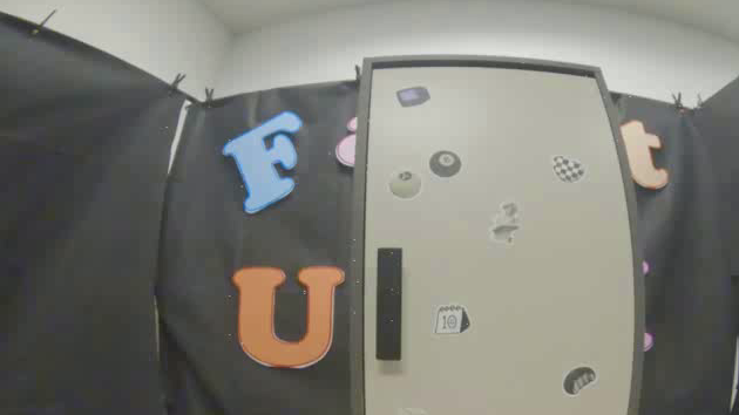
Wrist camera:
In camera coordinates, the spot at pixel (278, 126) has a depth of 1.20 metres.
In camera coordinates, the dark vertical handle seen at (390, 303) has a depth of 0.45 metres.
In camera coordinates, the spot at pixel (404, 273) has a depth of 0.47 metres.
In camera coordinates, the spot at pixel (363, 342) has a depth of 0.45 metres.
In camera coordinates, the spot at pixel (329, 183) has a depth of 1.09 metres.
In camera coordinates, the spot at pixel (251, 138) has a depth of 1.19 metres.
